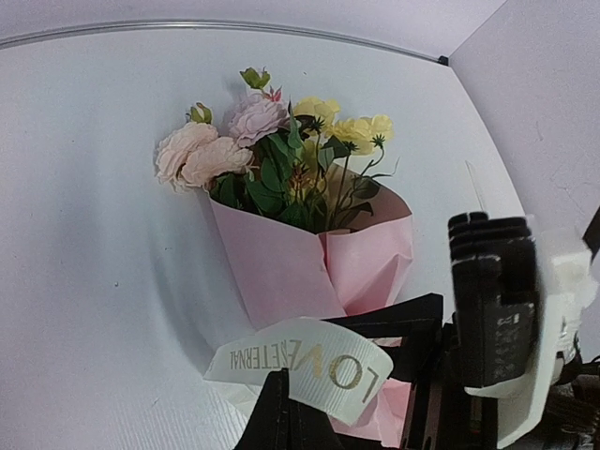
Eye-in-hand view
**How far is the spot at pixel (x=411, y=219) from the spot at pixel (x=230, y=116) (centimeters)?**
25.4 centimeters

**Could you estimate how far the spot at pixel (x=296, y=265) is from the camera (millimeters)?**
266 millimeters

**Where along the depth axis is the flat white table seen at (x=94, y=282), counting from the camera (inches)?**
10.4 inches

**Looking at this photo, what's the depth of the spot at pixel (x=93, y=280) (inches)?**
10.4 inches

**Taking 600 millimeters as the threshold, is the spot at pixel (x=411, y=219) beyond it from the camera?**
No

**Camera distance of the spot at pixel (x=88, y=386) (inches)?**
8.9 inches

